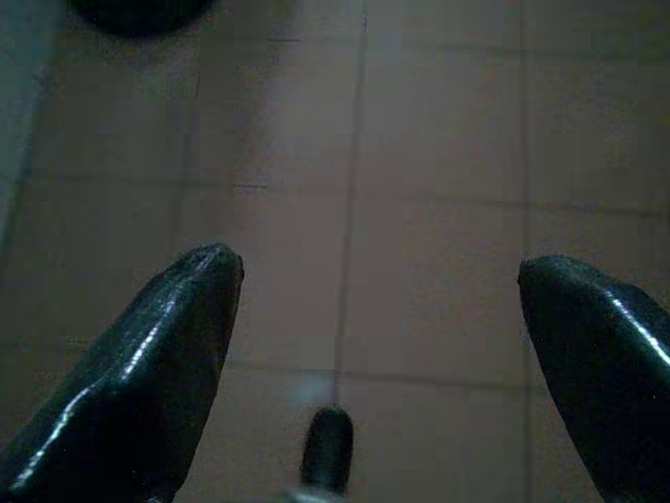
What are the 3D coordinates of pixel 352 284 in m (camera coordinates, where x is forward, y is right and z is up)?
(0.700, 0.029, -0.053)

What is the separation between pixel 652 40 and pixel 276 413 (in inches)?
38.88

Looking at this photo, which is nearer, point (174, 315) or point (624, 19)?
point (174, 315)

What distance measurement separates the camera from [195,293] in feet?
0.25

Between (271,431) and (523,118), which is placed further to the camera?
(523,118)

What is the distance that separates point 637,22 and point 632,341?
1062 mm

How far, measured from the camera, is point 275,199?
0.74 metres

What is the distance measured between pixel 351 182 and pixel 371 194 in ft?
0.13

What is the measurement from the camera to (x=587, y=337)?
7.4 cm

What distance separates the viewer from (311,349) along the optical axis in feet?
2.22

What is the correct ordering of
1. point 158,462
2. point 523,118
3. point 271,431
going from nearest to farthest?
1. point 158,462
2. point 271,431
3. point 523,118

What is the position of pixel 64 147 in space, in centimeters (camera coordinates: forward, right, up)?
(79.6, -50.7, 19.5)

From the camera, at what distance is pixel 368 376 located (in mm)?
662

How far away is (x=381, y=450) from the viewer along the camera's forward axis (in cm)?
63.6

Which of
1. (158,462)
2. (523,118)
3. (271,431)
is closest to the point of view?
(158,462)

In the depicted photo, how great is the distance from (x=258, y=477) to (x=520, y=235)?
56.8 centimetres

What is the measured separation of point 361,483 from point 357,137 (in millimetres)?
562

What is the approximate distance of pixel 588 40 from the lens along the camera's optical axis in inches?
32.80

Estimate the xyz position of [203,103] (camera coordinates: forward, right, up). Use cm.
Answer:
(80.3, -24.9, 28.0)

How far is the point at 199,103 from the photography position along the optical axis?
0.80m

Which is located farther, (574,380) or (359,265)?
(359,265)

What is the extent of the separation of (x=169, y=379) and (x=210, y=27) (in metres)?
0.93

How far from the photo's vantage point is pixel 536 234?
2.397 feet
